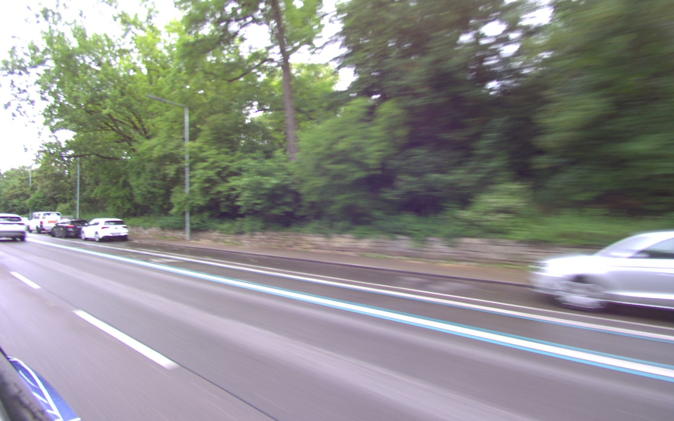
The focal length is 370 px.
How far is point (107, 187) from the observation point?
3296 cm

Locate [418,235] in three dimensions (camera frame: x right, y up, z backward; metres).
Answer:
(2.82, -0.85, -12.79)

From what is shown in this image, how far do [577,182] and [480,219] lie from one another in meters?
2.82

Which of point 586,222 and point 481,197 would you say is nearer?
point 586,222

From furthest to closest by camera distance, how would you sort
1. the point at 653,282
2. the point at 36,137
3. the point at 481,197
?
the point at 36,137 > the point at 481,197 > the point at 653,282

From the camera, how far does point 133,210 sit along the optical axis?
31796mm

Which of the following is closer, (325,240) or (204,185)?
(325,240)

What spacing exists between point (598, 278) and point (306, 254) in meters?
11.2

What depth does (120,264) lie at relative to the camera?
12262 mm

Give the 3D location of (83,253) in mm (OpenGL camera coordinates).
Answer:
(-11117, -1842, -16073)

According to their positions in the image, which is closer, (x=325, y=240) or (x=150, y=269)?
(x=150, y=269)

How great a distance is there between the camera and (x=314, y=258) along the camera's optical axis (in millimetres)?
13622

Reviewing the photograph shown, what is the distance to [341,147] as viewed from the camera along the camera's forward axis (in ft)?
42.2

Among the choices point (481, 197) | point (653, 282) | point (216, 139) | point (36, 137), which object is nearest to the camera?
point (653, 282)

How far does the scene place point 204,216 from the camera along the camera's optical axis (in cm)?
2196

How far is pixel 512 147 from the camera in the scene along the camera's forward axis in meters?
13.4

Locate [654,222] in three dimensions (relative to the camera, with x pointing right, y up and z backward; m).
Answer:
(7.83, -0.29, -9.12)

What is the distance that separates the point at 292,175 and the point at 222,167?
17.9ft

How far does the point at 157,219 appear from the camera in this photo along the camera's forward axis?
27008 mm

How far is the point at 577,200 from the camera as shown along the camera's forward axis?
1195 centimetres

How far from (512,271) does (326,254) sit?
7.24m

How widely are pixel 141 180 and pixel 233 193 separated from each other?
1045 cm

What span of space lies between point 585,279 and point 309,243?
1122 cm
